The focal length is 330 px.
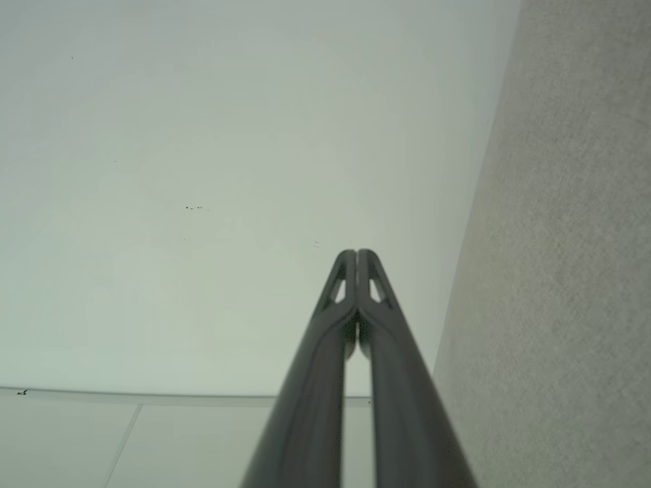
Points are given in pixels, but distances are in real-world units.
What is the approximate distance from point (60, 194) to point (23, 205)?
8.4 cm

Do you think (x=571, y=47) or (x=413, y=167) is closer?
(x=571, y=47)

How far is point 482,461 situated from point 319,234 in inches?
18.51

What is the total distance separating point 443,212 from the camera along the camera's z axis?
2.122ft

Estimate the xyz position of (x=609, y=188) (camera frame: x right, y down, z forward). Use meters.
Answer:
(0.152, -0.030, 0.163)

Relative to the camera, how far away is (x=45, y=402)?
0.922 meters

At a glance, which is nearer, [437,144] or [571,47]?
[571,47]

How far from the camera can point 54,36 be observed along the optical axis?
509 mm

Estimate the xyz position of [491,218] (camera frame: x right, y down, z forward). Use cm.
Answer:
(16.9, -2.6, 32.7)

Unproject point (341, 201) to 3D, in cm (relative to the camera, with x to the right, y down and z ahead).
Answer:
(3.1, -8.4, 65.1)

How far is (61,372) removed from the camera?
943mm

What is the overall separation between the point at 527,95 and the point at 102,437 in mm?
1110

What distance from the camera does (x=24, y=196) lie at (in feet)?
2.173

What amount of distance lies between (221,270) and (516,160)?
0.615 metres

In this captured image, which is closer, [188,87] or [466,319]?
[466,319]

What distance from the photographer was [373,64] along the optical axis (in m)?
0.513

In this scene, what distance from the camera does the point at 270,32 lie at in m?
0.500

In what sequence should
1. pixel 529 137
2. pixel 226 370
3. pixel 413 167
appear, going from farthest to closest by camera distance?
1. pixel 226 370
2. pixel 413 167
3. pixel 529 137

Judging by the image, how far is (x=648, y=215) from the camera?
14.0cm

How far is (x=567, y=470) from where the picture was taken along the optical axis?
0.645ft

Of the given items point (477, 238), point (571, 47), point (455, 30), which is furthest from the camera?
point (455, 30)

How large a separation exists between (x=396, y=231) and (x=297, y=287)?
0.252m

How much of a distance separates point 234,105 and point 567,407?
0.582 m
